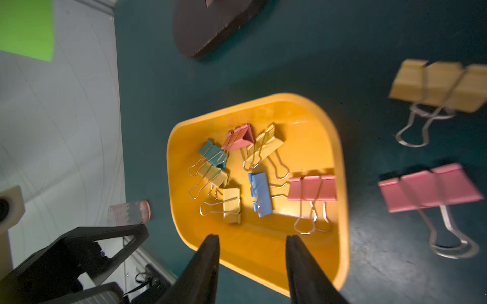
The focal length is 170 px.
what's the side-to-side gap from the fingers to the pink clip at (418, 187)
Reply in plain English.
Taken left-right from the claw, the pink clip at (418, 187) is located 136 millimetres right.
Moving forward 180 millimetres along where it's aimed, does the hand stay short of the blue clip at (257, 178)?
Nope
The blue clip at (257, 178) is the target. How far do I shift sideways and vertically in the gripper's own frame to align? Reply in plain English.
The in-plane displacement from the gripper axis to the blue clip at (257, 178) amounts to 13 millimetres right and 44 millimetres down.
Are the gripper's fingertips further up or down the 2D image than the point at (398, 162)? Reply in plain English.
In the 2D image, the gripper's fingertips appear further down.
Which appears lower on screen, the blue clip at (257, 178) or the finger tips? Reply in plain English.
The finger tips are lower in the picture.
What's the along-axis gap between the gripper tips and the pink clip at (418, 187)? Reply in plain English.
For the fingertips to be even with the pink clip at (418, 187), the arm must advance 48 millimetres.
